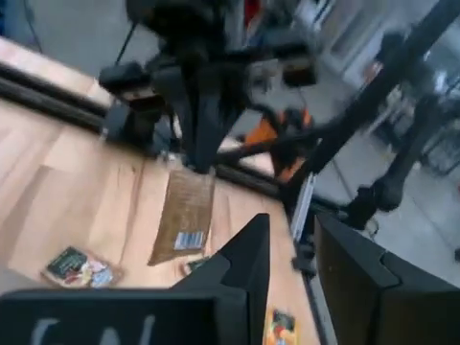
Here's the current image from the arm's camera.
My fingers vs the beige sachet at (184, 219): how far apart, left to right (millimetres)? 66 mm left
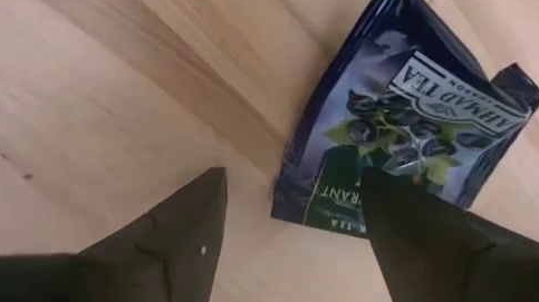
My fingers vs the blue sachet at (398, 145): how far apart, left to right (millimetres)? 28 mm right
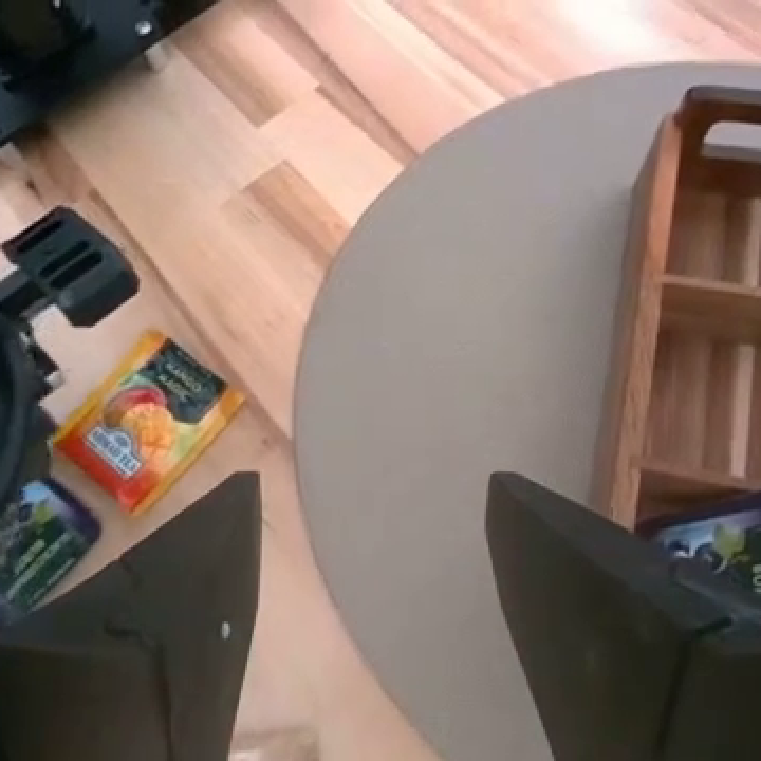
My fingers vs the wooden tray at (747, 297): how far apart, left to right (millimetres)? 155 mm right
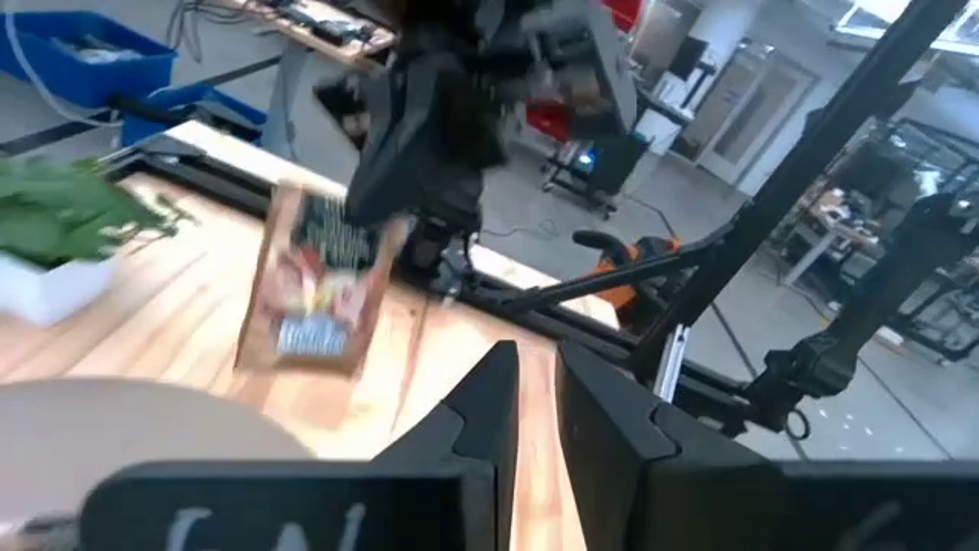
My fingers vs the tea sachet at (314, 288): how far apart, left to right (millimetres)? 85 mm left
